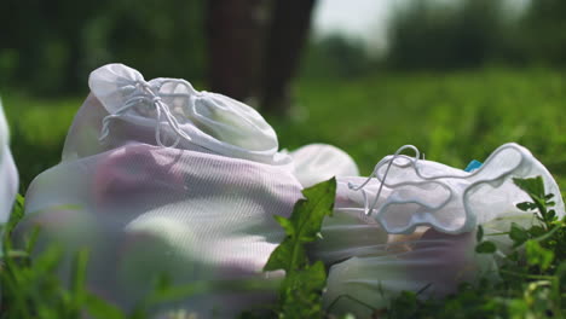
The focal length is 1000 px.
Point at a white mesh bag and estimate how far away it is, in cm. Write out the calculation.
Position in the image: (167, 190)
Edges: (63, 154), (283, 233)
Span in the image = √((283 − 63)² + (233 − 154)²) = 234 px
True span ≈ 18.0 cm
Depth = focal length × true span / span in the image = 1000 × 18.0 / 234 = 76.9 cm
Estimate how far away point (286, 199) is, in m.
0.79
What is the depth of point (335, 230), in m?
0.79
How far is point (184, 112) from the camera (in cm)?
84.3
